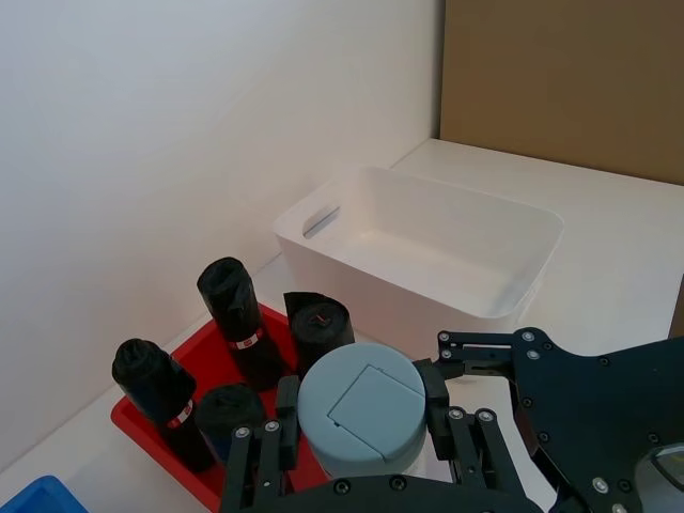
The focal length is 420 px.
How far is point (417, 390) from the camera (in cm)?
16.4
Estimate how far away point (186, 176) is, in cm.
48.9
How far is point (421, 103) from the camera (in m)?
0.875
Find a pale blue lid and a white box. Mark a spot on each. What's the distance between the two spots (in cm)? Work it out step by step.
Pale blue lid: pixel (369, 410), depth ≈ 16.1 cm
White box: pixel (322, 214), depth ≈ 59.4 cm
Offset in the image plane ≈ 12.0 cm
Depth offset = 59.4 − 16.1 = 43.3 cm
Straight-line distance = √(offset in the image plane² + depth offset²) = √(12.0² + 43.3²) = 44.9 cm
